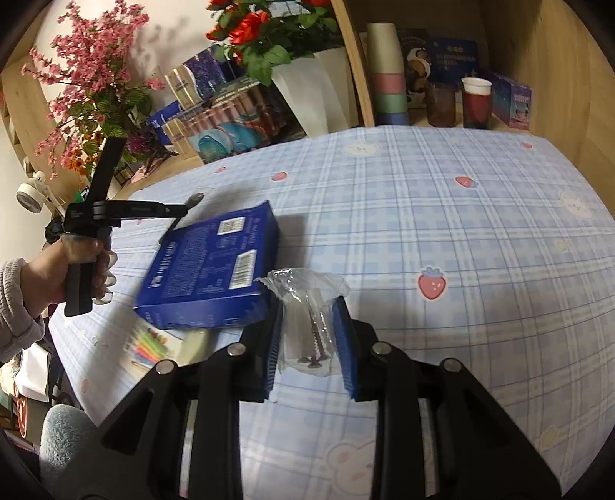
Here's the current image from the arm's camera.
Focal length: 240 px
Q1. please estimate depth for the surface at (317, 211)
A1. It's roughly 10.8 inches from the lens.

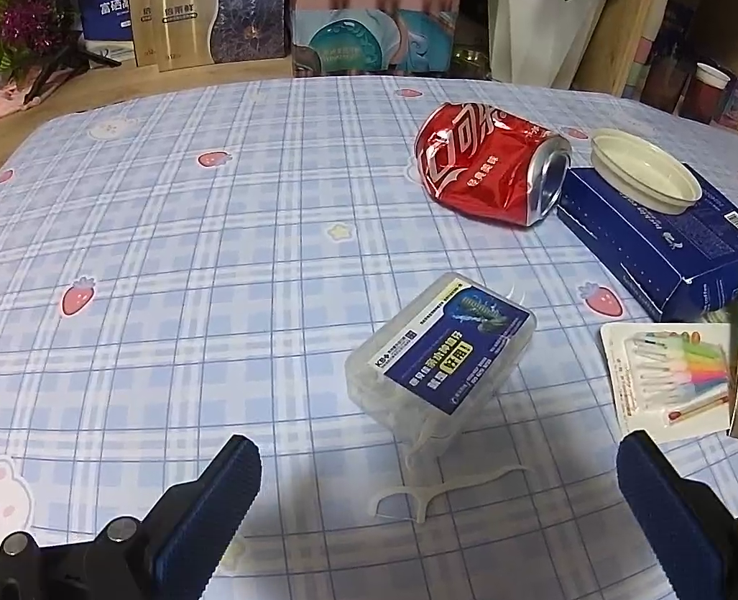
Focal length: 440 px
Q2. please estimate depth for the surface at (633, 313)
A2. It's roughly 9.3 inches from the lens.

